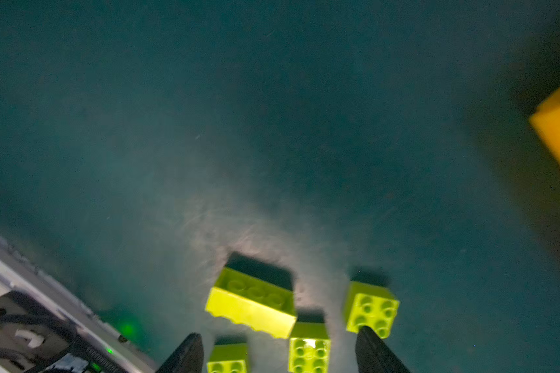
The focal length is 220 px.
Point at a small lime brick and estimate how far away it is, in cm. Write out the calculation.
Pixel: (310, 343)
Endpoints: (289, 348), (329, 350)
Size in the image = sqrt((329 - 289)**2 + (350 - 348)**2) = 40 px
Actual size ~ 3.3 cm
Distance = focal length * actual size / size in the image = 220 * 3.3 / 40 = 18.1 cm
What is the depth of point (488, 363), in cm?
19.5
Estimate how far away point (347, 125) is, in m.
0.158
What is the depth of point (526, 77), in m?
0.147
